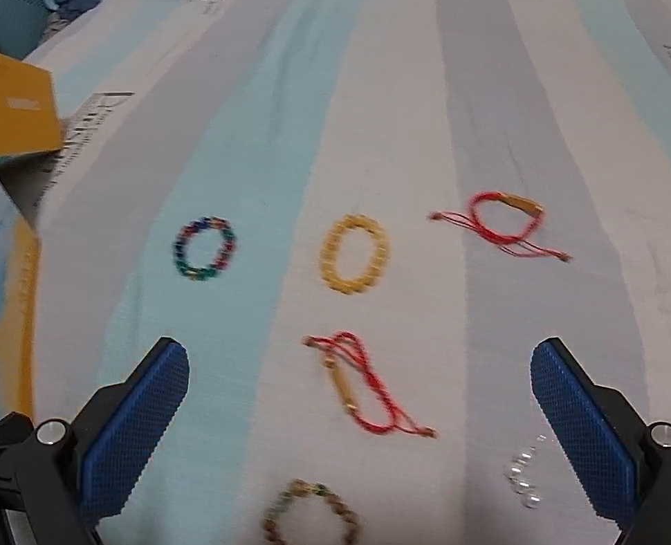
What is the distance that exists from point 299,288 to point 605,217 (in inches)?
11.76

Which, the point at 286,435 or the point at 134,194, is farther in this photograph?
the point at 134,194

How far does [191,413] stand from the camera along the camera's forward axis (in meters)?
0.290

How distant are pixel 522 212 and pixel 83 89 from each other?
726 mm

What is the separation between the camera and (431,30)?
0.605 metres

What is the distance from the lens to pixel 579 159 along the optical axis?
1.332 ft

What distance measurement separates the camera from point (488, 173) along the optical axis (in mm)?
401

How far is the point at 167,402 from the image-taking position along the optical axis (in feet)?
0.336

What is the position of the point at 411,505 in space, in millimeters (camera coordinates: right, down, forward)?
(46, 152, 243)

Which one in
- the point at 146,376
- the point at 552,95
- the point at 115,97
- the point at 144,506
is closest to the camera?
the point at 146,376

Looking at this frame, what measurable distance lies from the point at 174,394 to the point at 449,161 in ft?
1.242

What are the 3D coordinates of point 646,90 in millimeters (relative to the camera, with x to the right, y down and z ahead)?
(482, -271, 486)

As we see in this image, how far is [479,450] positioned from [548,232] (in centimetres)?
20.6

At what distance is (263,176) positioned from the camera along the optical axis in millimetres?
426

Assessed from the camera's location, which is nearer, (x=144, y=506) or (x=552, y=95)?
(x=144, y=506)

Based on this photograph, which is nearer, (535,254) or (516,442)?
(516,442)

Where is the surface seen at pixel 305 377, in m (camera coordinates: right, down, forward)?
(-0.022, 0.076, 0.298)

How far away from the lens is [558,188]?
38.2 cm

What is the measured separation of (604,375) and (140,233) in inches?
16.93

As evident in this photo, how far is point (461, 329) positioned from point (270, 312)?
0.480 feet

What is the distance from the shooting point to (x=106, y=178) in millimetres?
449

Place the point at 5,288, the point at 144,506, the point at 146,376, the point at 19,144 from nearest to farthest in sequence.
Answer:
the point at 146,376 → the point at 144,506 → the point at 5,288 → the point at 19,144

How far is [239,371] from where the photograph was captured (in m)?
0.306
